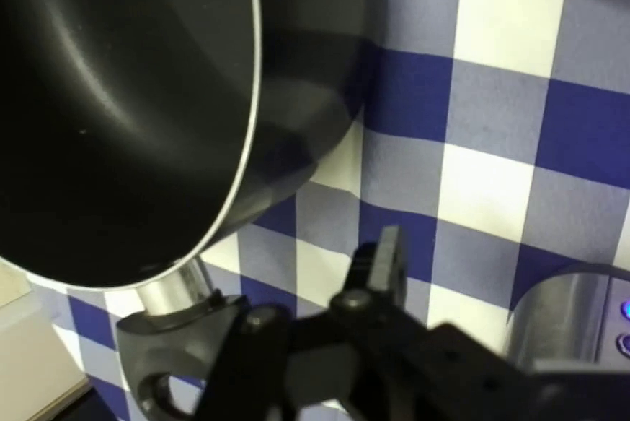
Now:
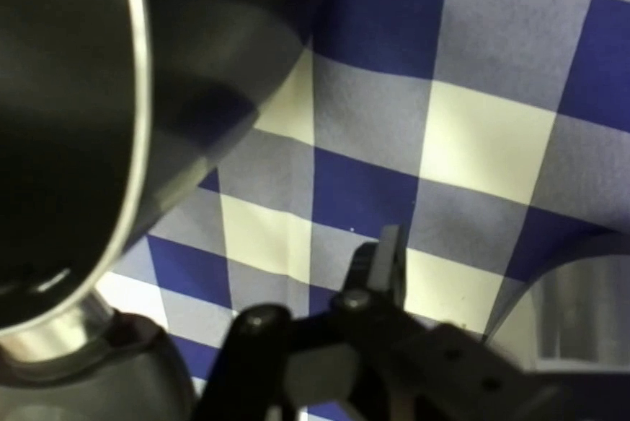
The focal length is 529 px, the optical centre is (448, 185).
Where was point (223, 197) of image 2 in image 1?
[298, 241]
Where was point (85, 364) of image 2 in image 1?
[191, 318]
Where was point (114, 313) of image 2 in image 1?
[216, 289]
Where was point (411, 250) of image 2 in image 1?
[433, 284]
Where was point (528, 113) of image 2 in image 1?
[514, 167]
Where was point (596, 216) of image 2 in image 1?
[575, 251]
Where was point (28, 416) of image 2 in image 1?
[148, 357]
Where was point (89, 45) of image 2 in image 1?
[220, 126]
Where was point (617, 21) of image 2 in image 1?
[569, 97]
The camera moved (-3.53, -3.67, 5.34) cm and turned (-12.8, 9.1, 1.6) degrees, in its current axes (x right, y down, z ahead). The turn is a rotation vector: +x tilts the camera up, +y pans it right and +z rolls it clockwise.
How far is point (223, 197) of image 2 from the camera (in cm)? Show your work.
Same point in image 1: (298, 241)
Lens distortion: small
Corrected for the turn = (298, 241) rotated by (12.8, -9.1, -1.6) degrees = (202, 128)
Disparity in y = 128 - 197 = -69 px
Pixels from centre = 128 - 185 = -57 px
Depth = (focal length * move down - pixels from centre * move ahead) / disparity = (529 * (-3.67) - (-57) * 5.34) / (-69) = (-1941.43 - (-304.38)) / (-69) = -1637.05 / (-69) = 23.7 cm
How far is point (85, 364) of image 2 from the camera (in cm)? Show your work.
Same point in image 1: (191, 318)
Lens distortion: small
Corrected for the turn = (191, 318) rotated by (12.8, -9.1, -1.6) degrees = (91, 212)
Disparity in y = 212 - 364 = -152 px
Pixels from centre = 212 - 185 = 27 px
Depth = (focal length * move down - pixels from centre * move ahead) / disparity = (529 * (-3.67) - 27 * 5.34) / (-152) = (-1941.43 - 144.18) / (-152) = -2085.61 / (-152) = 13.7 cm
